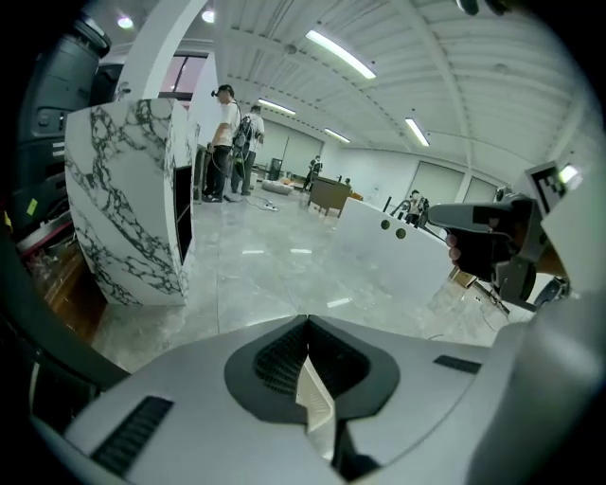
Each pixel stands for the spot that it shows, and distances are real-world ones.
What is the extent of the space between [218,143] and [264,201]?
56.42 inches

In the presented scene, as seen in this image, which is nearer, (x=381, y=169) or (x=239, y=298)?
(x=239, y=298)

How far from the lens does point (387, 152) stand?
15.802 feet

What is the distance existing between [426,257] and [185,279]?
1823mm

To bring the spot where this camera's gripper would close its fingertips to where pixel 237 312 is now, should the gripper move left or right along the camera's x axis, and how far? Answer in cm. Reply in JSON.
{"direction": "left", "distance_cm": 34.8}

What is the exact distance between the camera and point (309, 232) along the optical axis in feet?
6.287

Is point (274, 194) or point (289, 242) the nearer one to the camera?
point (289, 242)

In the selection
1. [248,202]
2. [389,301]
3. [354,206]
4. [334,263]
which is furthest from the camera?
[248,202]

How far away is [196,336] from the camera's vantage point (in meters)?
0.443

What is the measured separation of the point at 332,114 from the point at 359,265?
5330 millimetres

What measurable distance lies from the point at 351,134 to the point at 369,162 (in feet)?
4.745

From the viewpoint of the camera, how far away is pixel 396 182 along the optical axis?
4685mm

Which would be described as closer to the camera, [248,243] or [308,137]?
[248,243]

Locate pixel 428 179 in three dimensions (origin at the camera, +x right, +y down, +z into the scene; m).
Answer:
(4.183, -2.215, 3.789)

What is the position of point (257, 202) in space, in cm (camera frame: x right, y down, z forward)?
(-94.2, -79.4, 258.7)

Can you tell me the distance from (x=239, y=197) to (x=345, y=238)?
2086 millimetres

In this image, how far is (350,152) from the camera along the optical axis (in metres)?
6.197

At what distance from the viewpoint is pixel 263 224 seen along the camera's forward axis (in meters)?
1.712

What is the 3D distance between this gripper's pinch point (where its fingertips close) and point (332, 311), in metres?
0.801

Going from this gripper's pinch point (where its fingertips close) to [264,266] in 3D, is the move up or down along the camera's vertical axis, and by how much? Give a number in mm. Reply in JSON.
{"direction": "down", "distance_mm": 113}

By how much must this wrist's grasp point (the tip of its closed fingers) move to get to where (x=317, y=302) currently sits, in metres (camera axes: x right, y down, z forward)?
(0.061, 0.311, 0.736)

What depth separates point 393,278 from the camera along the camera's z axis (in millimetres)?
1377

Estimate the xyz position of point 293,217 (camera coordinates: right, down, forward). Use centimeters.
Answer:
(-22.5, -44.1, 234.8)

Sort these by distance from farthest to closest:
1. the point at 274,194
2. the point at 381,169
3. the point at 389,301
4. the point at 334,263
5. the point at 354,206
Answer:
the point at 381,169 > the point at 274,194 > the point at 354,206 > the point at 334,263 > the point at 389,301

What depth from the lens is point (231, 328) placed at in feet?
1.781

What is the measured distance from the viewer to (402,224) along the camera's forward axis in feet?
4.303

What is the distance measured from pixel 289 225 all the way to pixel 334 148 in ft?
22.162
